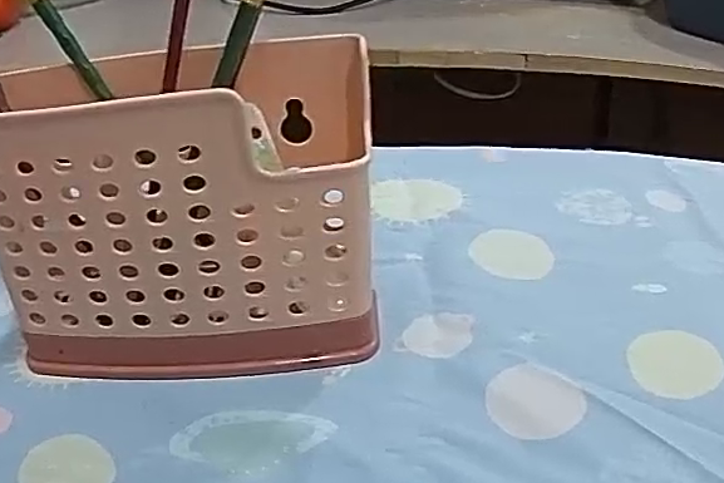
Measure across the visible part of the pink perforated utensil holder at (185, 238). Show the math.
True size ≈ 16.0 cm
Edges: (158, 54), (173, 378)
Size in the image = √((173 - 158)² + (378 - 54)²) = 324 px
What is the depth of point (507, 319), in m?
0.398
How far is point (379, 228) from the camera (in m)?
0.475
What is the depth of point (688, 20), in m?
0.706
